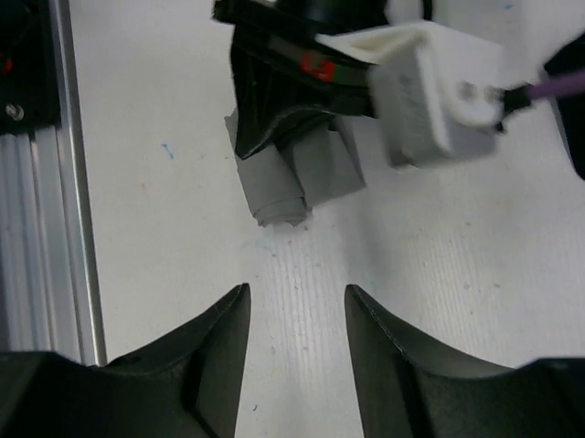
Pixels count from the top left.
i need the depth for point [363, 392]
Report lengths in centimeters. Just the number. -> 11.4
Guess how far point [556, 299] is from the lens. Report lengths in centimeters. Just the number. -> 22.8
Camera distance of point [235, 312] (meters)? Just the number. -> 0.110
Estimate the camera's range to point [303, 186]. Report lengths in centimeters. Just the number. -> 26.0
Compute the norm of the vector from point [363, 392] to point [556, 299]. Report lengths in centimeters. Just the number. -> 18.4
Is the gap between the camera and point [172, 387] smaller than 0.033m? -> no
